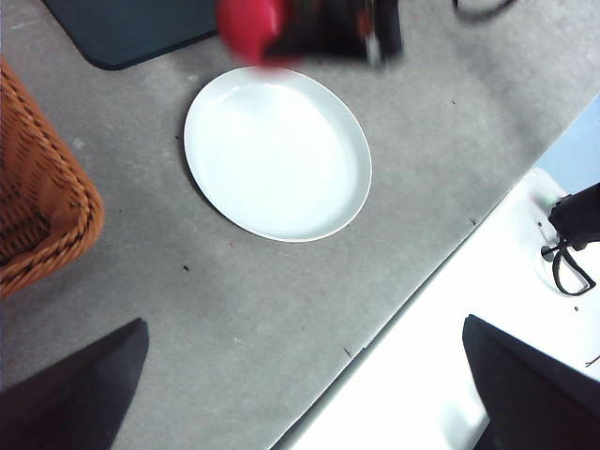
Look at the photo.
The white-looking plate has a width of 0.191 m.
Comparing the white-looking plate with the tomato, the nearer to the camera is the tomato.
